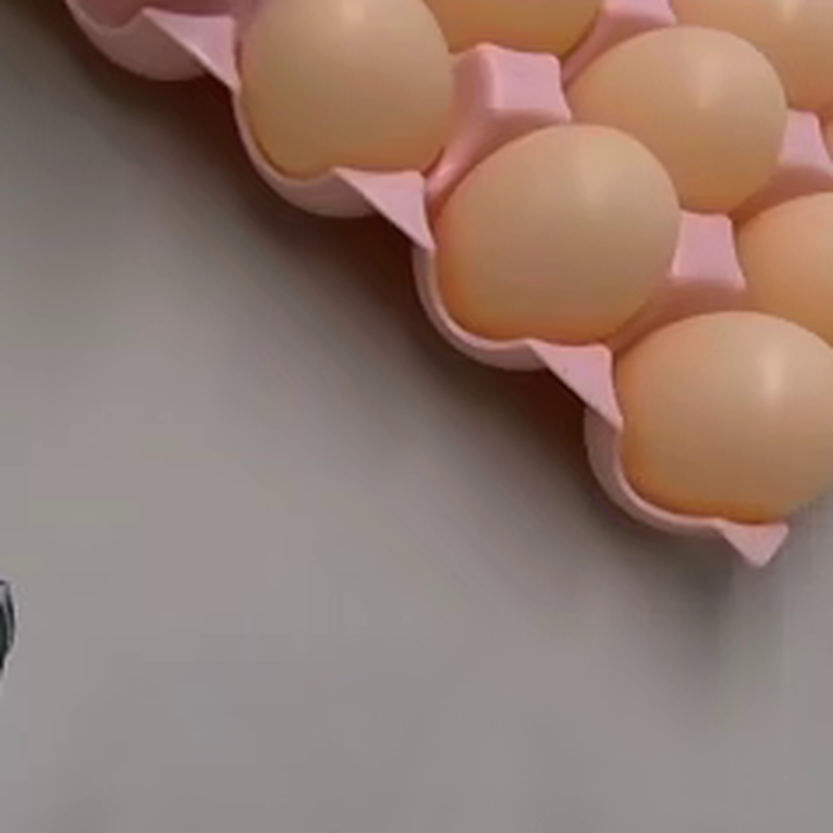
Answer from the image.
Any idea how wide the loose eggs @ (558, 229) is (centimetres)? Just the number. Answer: 4.3
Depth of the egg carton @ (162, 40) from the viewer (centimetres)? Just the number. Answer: 24.5
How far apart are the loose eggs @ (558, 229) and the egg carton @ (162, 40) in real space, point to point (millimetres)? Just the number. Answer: 78
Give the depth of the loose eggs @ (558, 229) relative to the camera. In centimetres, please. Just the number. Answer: 23.9
